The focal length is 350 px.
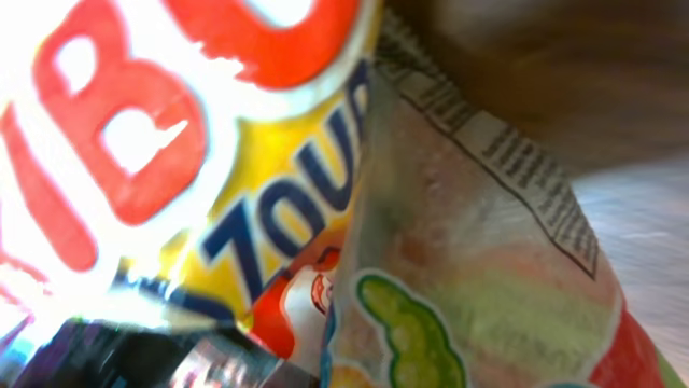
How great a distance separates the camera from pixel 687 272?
107 mm
